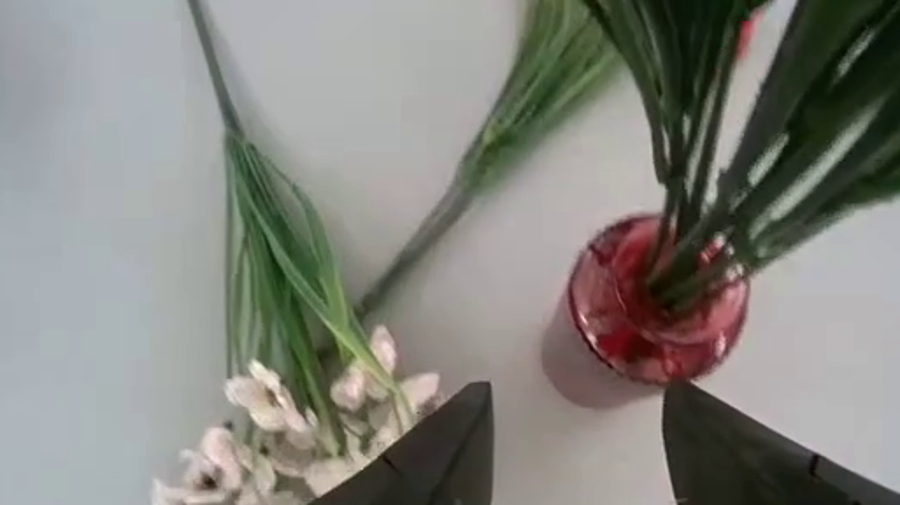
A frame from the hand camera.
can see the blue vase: NO.
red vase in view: YES.
